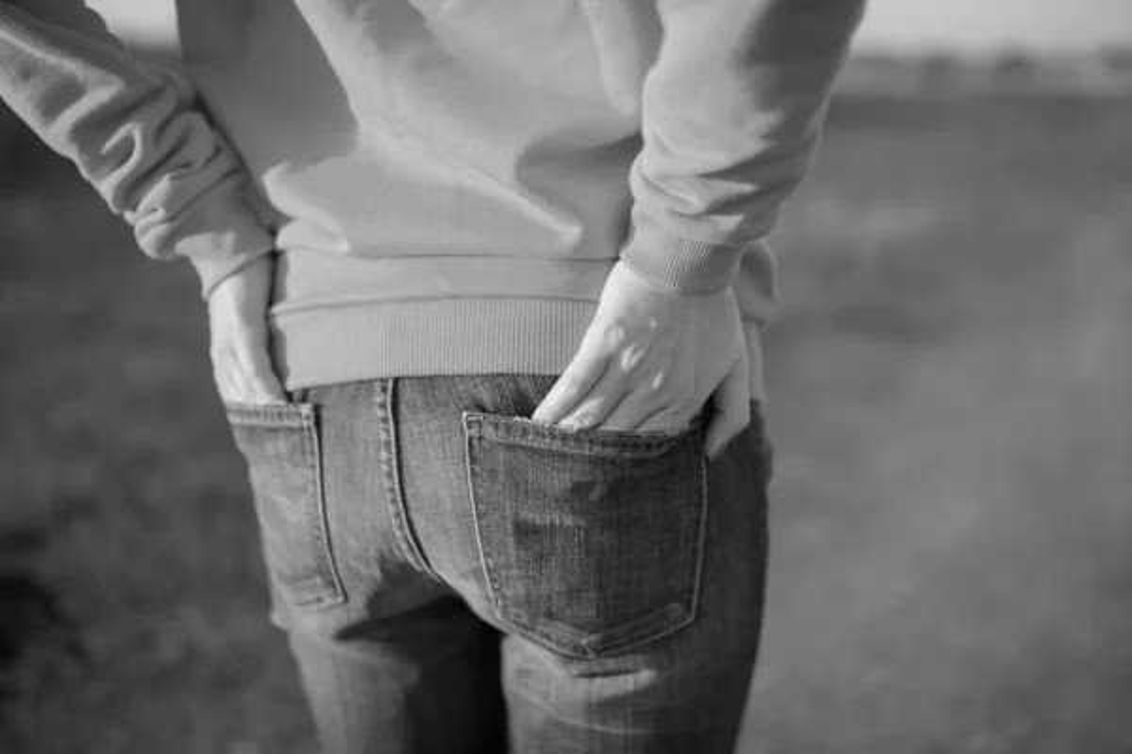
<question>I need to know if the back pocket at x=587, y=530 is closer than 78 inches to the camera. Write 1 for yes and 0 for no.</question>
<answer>1</answer>
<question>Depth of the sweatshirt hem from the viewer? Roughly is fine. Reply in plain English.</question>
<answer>40 inches, roughly.</answer>
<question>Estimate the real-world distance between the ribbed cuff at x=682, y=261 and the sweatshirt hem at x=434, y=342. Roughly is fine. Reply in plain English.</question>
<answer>The distance is about 6 inches.</answer>
